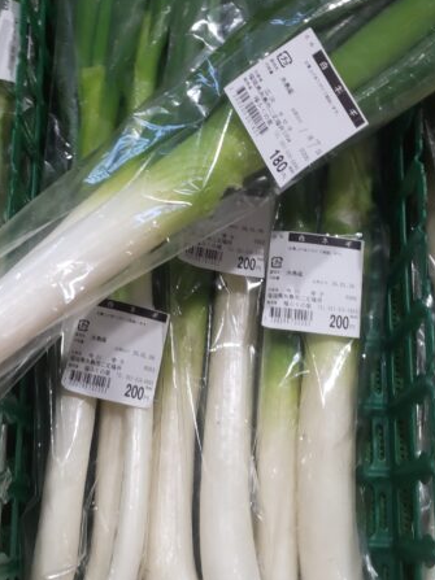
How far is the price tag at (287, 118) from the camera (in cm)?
43.3
